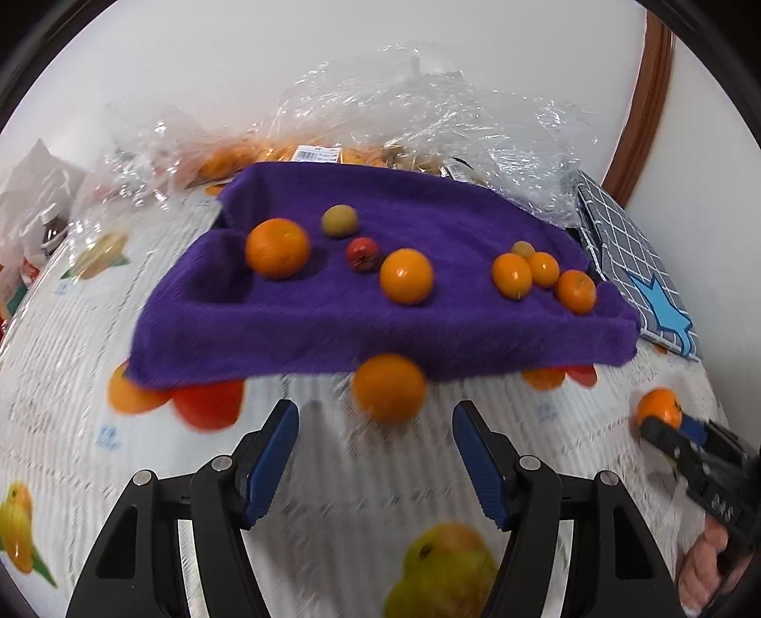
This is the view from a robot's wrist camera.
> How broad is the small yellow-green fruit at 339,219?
28 millimetres.
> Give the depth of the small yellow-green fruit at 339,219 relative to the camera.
208 millimetres.
